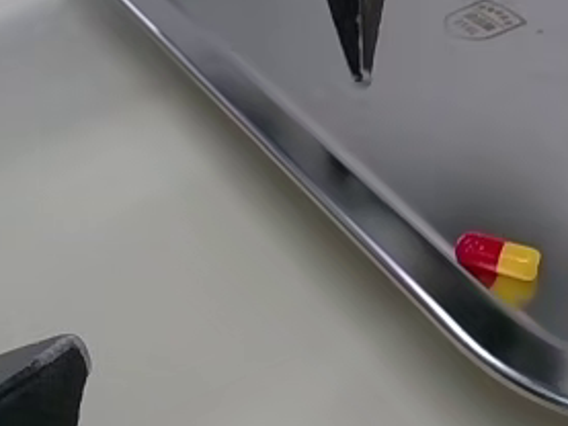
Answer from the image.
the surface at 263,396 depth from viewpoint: 0.166 m
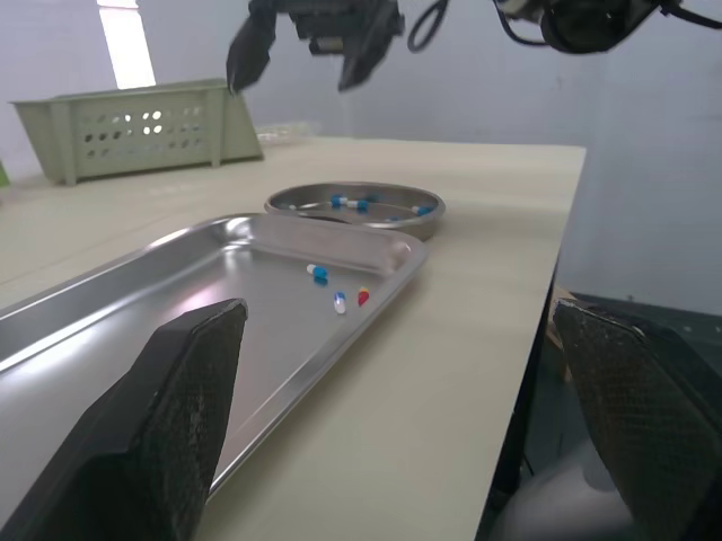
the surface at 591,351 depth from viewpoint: 0.086 m
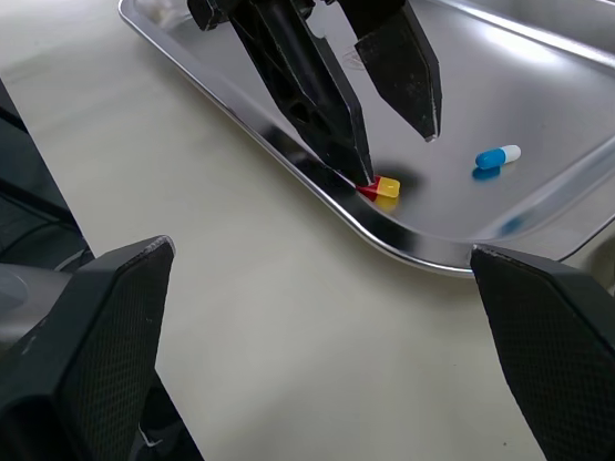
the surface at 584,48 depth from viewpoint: 0.240 m
